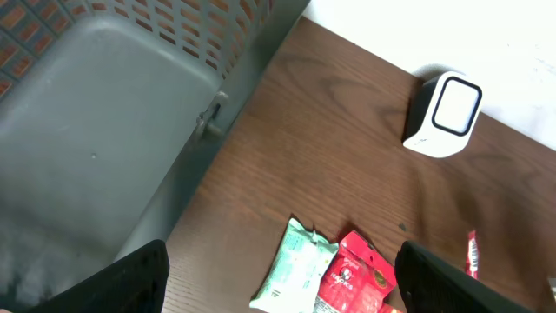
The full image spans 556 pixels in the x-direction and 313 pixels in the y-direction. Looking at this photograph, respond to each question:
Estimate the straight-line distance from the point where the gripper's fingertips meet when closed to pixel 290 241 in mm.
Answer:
322

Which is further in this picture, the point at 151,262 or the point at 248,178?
the point at 248,178

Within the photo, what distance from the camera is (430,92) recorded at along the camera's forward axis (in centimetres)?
45.5

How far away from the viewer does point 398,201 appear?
47.7 cm

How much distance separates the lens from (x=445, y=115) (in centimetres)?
44.5

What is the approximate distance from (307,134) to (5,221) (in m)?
0.403

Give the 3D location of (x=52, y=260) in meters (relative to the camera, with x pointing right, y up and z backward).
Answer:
(-0.269, -0.123, -0.330)

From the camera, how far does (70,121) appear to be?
35.9 centimetres

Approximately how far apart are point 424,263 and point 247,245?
0.355 metres

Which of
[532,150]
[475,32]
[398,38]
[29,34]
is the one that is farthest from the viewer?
[532,150]

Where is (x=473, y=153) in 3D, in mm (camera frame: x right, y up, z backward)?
(368, 6, -533)

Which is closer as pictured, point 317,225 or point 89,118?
point 89,118

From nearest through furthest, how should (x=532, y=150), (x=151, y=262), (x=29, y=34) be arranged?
1. (x=151, y=262)
2. (x=29, y=34)
3. (x=532, y=150)

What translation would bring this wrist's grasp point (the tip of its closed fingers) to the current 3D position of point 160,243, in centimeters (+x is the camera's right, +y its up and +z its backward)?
(-4.0, 0.4, -0.1)

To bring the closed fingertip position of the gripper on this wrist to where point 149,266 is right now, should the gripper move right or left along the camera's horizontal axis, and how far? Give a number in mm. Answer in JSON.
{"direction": "left", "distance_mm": 39}

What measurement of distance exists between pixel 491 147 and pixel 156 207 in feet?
2.054

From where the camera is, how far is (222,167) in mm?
419

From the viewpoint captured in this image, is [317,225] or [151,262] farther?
[317,225]

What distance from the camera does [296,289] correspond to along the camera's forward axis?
38.3 cm

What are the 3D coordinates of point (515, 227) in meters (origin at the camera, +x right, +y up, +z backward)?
(0.443, -0.133, -0.525)

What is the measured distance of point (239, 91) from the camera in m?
0.158

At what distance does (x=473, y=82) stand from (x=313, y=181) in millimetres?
300

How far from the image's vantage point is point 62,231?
33.7 cm

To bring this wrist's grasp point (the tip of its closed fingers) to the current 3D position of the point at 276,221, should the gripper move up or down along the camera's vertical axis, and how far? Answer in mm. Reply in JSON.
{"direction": "down", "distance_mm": 63}

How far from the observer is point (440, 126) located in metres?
0.446

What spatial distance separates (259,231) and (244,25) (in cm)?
27.5

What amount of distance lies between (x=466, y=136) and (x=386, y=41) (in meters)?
0.206
